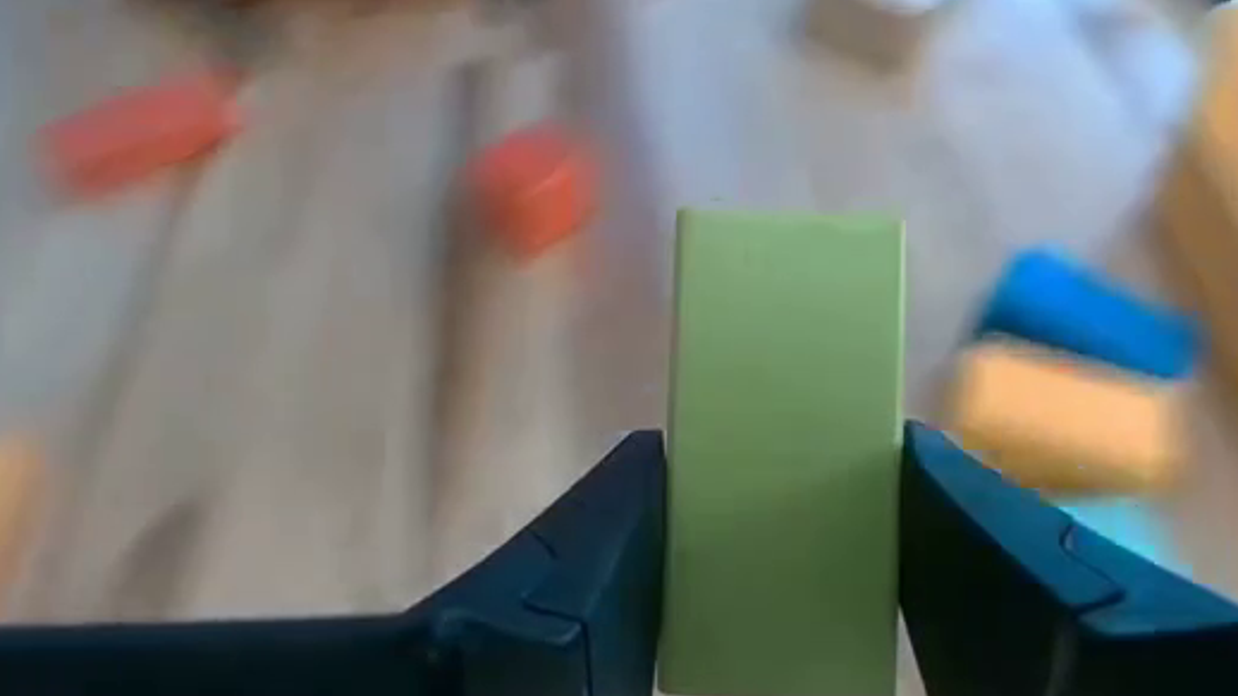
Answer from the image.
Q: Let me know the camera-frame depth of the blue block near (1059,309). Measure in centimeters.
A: 24.6 centimeters
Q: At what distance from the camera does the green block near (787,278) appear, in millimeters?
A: 95 millimeters
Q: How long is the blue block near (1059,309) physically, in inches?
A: 2.5 inches
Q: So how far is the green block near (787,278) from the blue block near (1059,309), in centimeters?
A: 18.2 centimeters
